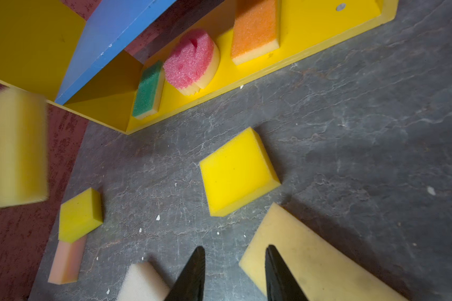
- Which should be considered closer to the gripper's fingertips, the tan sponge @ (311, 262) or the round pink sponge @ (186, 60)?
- The tan sponge
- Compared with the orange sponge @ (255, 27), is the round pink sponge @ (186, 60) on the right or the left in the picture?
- Left
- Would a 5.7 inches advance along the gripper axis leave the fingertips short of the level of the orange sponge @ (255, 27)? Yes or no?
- Yes
